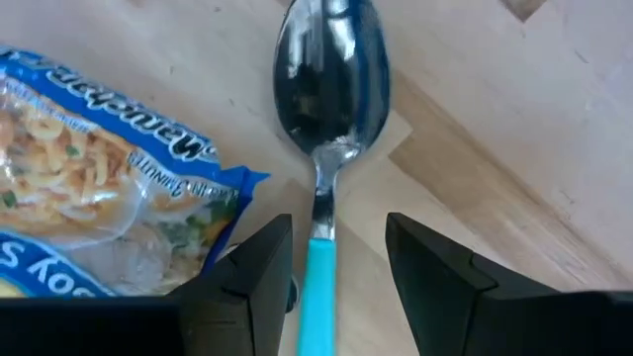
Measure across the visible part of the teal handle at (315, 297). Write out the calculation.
True size ~ 1.2 cm
Edge pixels: (301, 297), (334, 297)
Size in pixels = 334 - 301 = 33 px
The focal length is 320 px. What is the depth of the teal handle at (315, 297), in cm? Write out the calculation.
Depth = focal length * true size / size in pixels = 320 * 1.2 / 33 = 11.6 cm
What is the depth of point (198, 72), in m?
0.121
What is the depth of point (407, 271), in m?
0.087
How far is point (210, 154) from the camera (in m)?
0.097
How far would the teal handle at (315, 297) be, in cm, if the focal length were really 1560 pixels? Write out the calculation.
Depth = focal length * true size / size in pixels = 1560 * 1.2 / 33 = 56.7 cm
